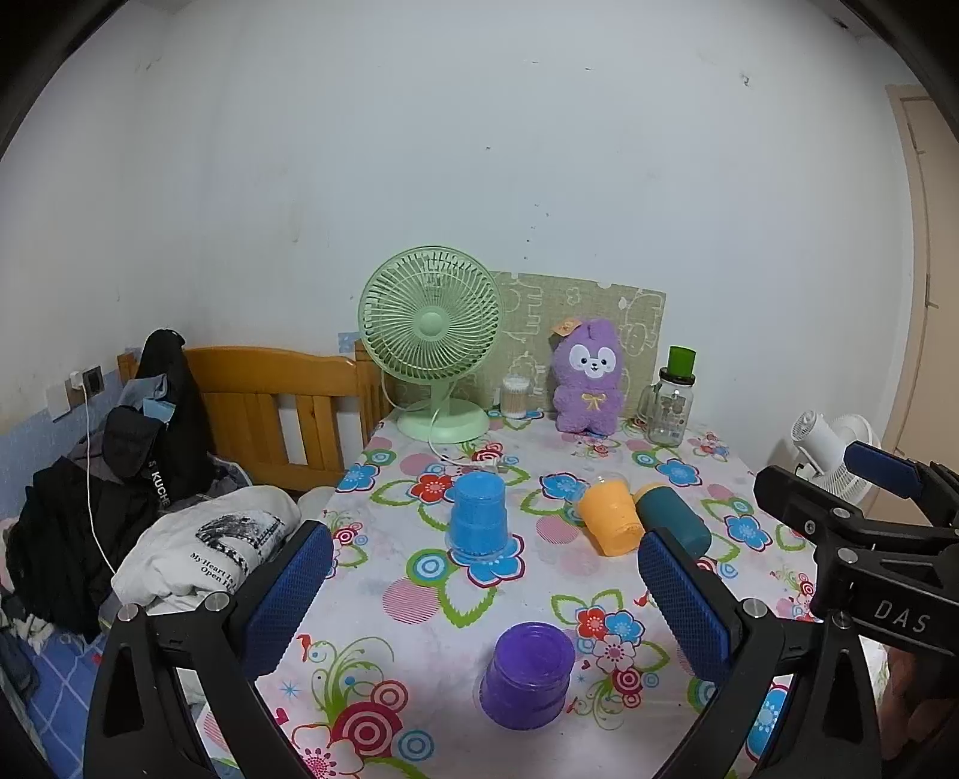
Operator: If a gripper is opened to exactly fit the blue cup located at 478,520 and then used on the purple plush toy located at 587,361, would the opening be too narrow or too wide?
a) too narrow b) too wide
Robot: a
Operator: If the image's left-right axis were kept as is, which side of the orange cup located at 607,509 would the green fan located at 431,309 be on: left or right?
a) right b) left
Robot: b
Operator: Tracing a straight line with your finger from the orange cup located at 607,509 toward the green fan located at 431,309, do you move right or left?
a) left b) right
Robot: a
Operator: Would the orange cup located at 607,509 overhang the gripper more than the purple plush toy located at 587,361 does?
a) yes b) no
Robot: b
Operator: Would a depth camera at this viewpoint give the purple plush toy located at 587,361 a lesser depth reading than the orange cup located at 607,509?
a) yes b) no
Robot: b
